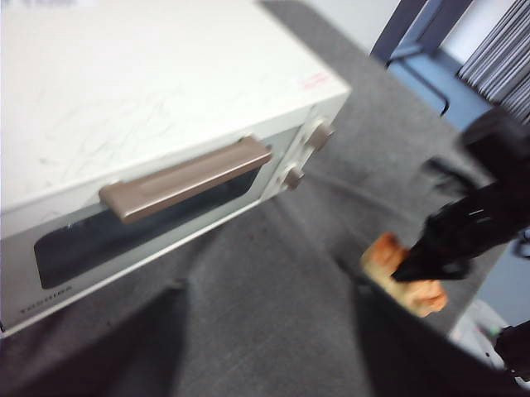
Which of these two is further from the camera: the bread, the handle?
The bread
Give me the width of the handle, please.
2.6 cm
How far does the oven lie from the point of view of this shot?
27.7 cm
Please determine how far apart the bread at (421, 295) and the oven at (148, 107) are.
37.4 cm
